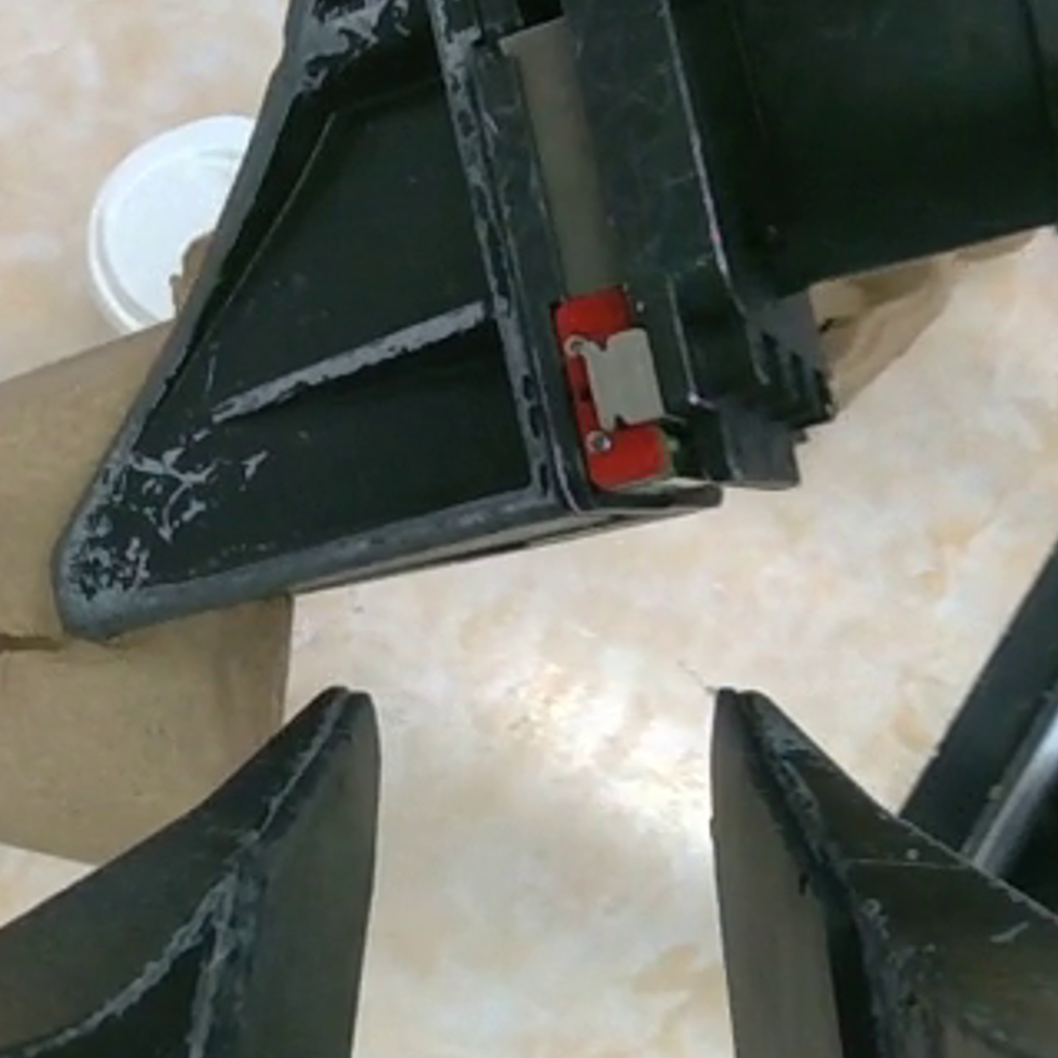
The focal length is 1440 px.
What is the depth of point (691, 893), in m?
0.54
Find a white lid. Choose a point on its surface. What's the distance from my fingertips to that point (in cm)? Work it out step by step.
Where the fingertips would meet: pixel (541, 731), depth ≈ 14.9 cm
White lid: pixel (160, 197), depth ≈ 46.3 cm
Ahead = object depth − fingertip depth = 46.3 − 14.9 = 31.4 cm
Right of the fingertips ≈ -12.3 cm
Down from the fingertips ≈ -13.2 cm
Distance = √(ahead² + right² + down²) = √(31.4² + (-12.3)² + (-13.2)²) = 36.2 cm
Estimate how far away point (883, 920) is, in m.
0.09
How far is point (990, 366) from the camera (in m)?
0.62
